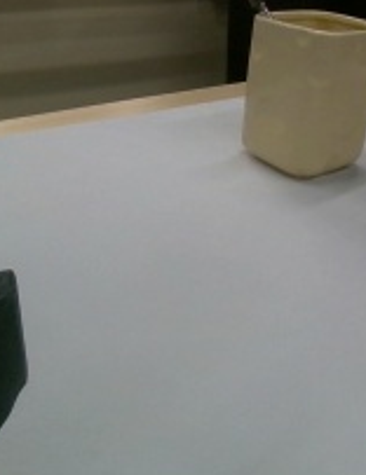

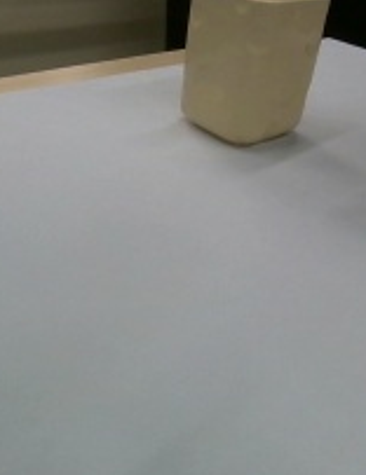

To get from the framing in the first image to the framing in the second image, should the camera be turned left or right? right
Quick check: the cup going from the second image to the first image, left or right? right
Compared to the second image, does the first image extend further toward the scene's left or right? left
